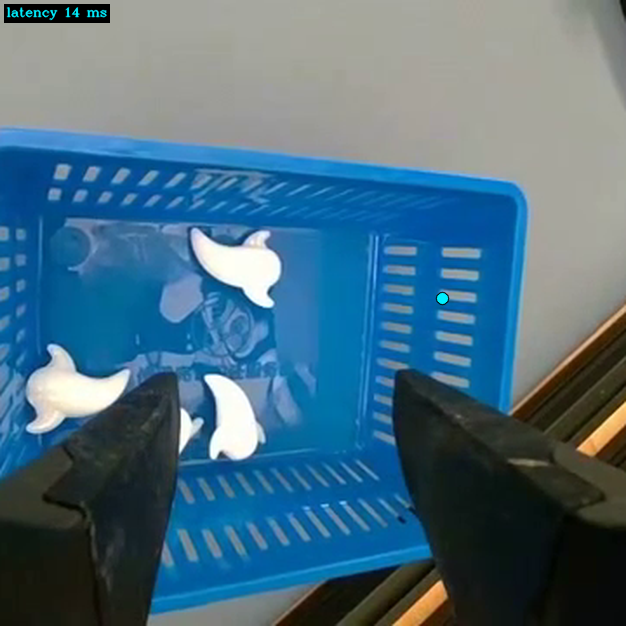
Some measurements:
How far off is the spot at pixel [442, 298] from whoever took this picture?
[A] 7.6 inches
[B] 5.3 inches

[A]

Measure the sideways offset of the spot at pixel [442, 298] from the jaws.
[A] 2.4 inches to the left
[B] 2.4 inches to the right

[B]

